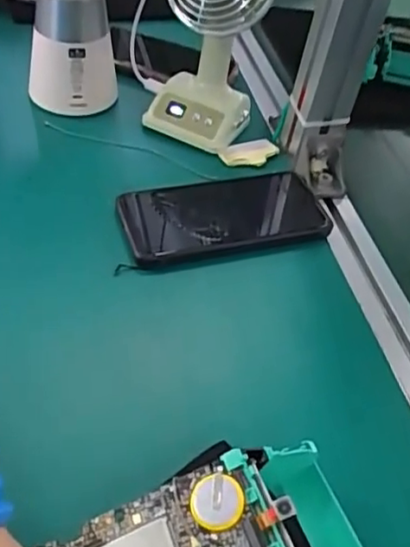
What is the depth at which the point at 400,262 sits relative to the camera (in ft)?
2.54

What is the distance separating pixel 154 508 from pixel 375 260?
37.0 centimetres

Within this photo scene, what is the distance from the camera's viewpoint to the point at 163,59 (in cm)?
67.8

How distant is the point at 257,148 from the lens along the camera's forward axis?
1.790 feet

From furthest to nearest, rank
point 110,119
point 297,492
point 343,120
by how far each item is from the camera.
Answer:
point 110,119 → point 343,120 → point 297,492

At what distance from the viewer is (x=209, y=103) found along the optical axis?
54.9cm

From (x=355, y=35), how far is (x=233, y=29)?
0.324 ft

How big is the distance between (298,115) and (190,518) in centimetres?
35.7

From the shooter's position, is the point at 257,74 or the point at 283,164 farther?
the point at 257,74

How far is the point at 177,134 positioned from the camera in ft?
1.82

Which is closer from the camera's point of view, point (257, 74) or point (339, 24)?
point (339, 24)

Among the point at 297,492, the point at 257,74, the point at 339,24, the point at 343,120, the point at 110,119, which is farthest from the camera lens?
the point at 257,74

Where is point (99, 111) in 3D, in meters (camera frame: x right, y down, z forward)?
(-0.101, -0.155, 0.567)

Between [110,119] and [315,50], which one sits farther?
[110,119]

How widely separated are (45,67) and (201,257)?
0.24 meters

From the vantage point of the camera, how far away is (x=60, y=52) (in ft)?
1.68

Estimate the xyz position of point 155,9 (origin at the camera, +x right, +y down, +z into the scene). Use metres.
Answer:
(-0.058, -0.309, 0.691)

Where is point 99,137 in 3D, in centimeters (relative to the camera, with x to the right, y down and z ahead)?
(-9.4, -12.2, 53.2)

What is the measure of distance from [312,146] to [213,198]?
13.1 cm

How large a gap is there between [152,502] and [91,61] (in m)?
0.40

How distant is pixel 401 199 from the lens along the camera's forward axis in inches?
28.59

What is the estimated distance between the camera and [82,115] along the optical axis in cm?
55.6

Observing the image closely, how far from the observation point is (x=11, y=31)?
0.65 metres
